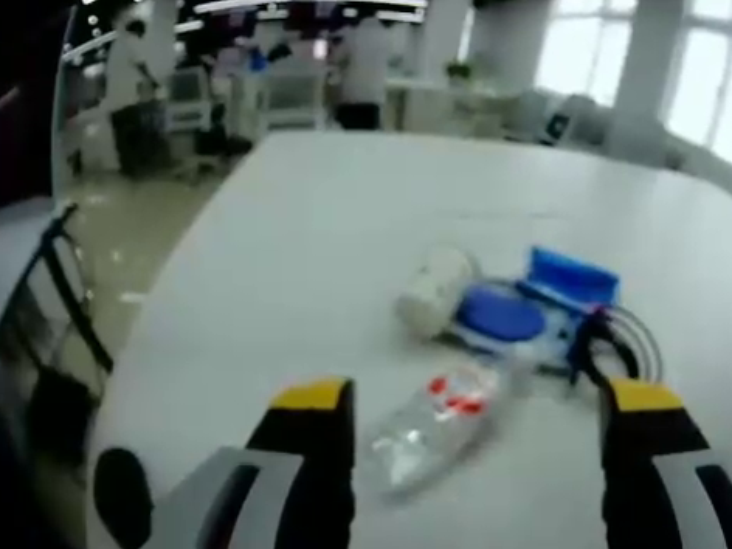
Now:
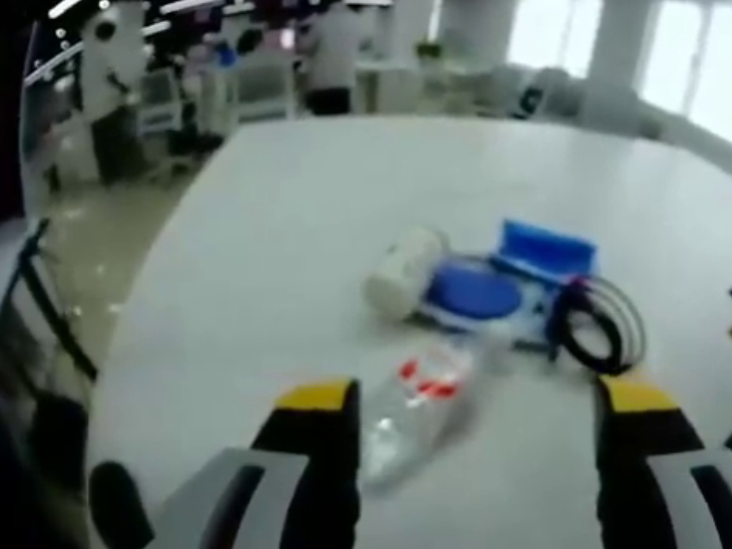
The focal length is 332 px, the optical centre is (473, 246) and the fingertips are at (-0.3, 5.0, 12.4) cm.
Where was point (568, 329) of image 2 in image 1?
[589, 356]
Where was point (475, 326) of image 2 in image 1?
[501, 348]
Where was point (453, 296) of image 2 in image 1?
[480, 318]
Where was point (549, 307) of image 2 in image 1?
[572, 334]
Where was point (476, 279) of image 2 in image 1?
[503, 303]
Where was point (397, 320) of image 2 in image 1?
[426, 338]
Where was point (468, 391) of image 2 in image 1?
[492, 410]
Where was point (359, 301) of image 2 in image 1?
[387, 317]
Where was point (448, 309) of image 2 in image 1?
[476, 330]
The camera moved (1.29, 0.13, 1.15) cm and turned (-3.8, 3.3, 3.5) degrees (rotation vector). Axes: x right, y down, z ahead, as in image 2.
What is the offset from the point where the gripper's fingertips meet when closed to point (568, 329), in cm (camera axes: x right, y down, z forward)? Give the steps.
Match in image 1: (589, 356)
Lens distortion: small
Without the rotation = (589, 356) rotated by (3.8, -3.3, -3.5) degrees = (572, 324)
Disparity in y = 324 − 329 = -5 px, too small to triangulate
Estimated depth ≈ 30.9 cm
Right of the camera ≈ 9.4 cm
Down from the camera ≈ 8.1 cm
Offset = (right, down, depth) − fingertips = (9.4, 8.1, 30.9) − (-0.3, 5.0, 12.4) = (9.7, 3.1, 18.5) cm
If I closed now, would that point be between the fingertips? no
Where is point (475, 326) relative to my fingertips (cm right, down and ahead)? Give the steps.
Match in image 1: (501, 348)
Lens distortion: too large to triangulate
Estimated depth ≈ 32.4 cm
Right of the camera = (x − centre x) × depth ÷ focal length = (475 − 473) × 32.4 ÷ 332 = 0.2 cm
Down from the camera = (y − centre y) × depth ÷ focal length = (326 − 246) × 32.4 ÷ 332 = 7.8 cm
Offset = (right, down, depth) − fingertips = (0.2, 7.8, 32.4) − (-0.3, 5.0, 12.4) = (0.5, 2.8, 20.0) cm
If I closed now, would that point be between the fingertips? no
